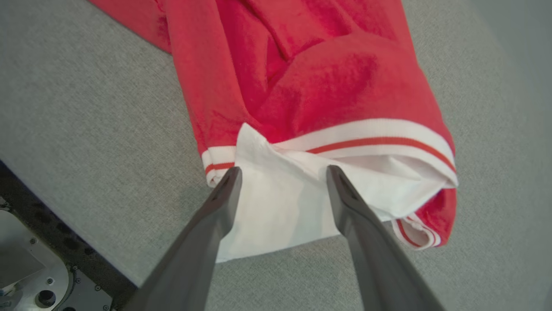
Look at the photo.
The distance between the camera and the white collar at pixel [283, 202] comes out to 12.4 cm.
The distance between the camera and the surface at [504, 199] comes out to 22.6 cm.
The distance between the camera and the surface at [260, 274] comes out to 16.4 cm.
The distance between the camera and the surface at [198, 19] comes out to 12.1 cm.
The distance between the camera and the surface at [464, 290] comes out to 20.3 cm.
The distance between the camera and the surface at [104, 47] comes out to 14.5 cm.
From the lens, the surface at [508, 131] is about 23.9 cm away.
From the viewpoint of this photo, the surface at [403, 103] is 9.7 cm away.
